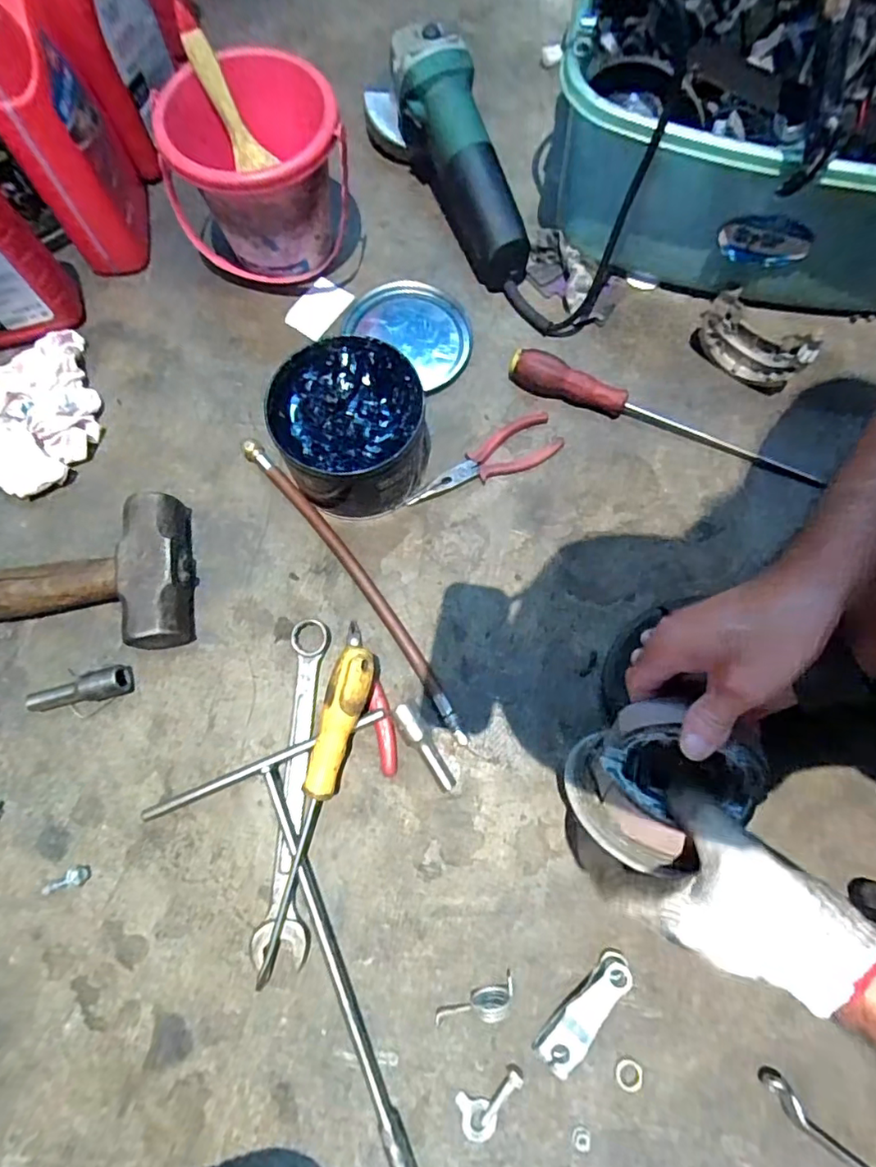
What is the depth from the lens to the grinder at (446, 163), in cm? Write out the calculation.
Opposite edges: (409, 25), (492, 292)
True span across the view ≈ 27.8 cm
Span in the image = √((492 − 409)² + (292 − 25)²) = 280 px
Focal length ≈ 560 px
Depth = focal length × true span ÷ span in the image = 560 × 27.8 ÷ 280 = 55.6 cm
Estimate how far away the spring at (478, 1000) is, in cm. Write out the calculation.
Opposite edges: (435, 1024), (513, 982)
True span across the view ≈ 6.2 cm
Span in the image = √((513 − 435)² + (1024 − 982)²) = 89 px
Depth = focal length × true span ÷ span in the image = 560 × 6.2 ÷ 89 = 39.0 cm
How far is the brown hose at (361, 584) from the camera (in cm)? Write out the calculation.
Opposite edges: (248, 442), (467, 738)
True span across the view ≈ 32.1 cm
Span in the image = √((467 − 248)² + (738 − 442)²) = 368 px
Depth = focal length × true span ÷ span in the image = 560 × 32.1 ÷ 368 = 48.8 cm
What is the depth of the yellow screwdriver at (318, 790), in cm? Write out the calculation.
Opposite edges: (370, 651), (257, 988)
True span across the view ≈ 26.6 cm
Span in the image = √((370 − 257)² + (988 − 651)²) = 355 px
Depth = focal length × true span ÷ span in the image = 560 × 26.6 ÷ 355 = 42.0 cm
